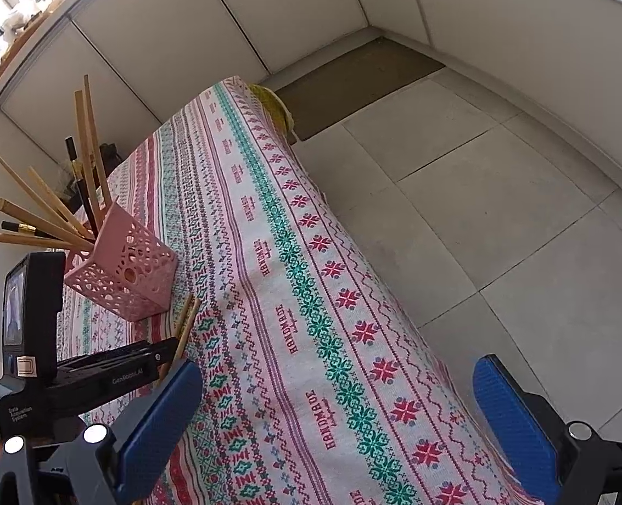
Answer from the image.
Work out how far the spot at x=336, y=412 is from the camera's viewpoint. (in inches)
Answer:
7.5 inches
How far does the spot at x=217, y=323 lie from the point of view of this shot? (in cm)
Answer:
27.4 centimetres
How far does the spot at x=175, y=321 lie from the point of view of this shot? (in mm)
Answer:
301 millimetres
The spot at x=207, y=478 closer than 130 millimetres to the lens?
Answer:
no
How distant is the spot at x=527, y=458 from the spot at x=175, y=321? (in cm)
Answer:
30.3 centimetres
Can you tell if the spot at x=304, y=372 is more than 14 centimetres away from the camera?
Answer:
yes
